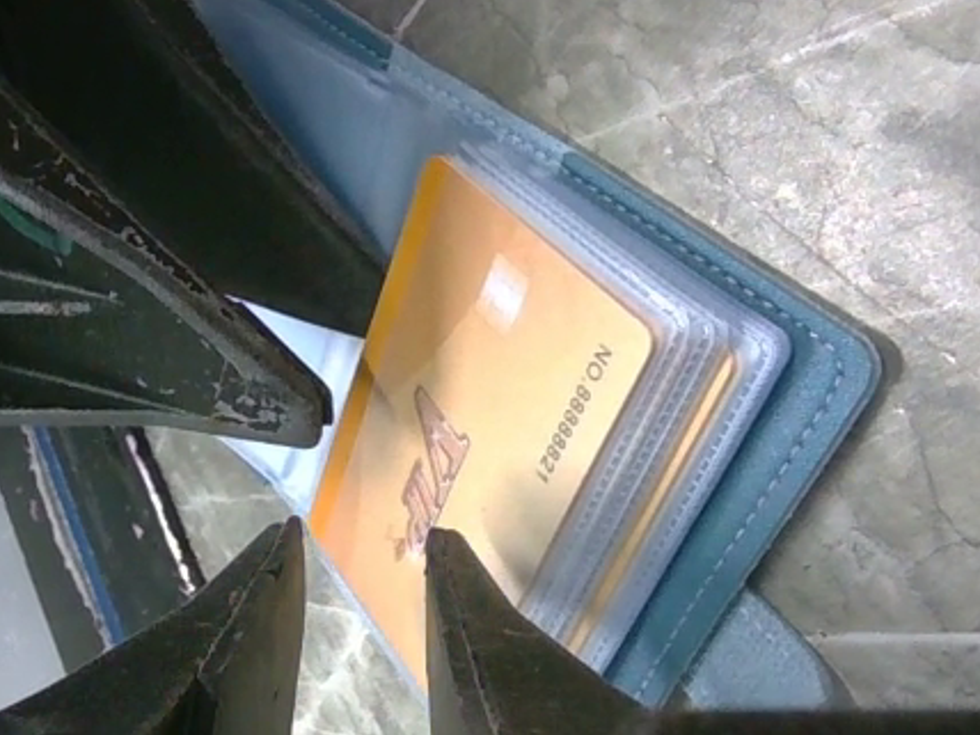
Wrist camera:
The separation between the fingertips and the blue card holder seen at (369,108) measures 0.082 m.
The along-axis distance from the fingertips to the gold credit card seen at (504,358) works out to 0.026 m.
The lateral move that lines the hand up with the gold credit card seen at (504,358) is 0.022 m to the right.
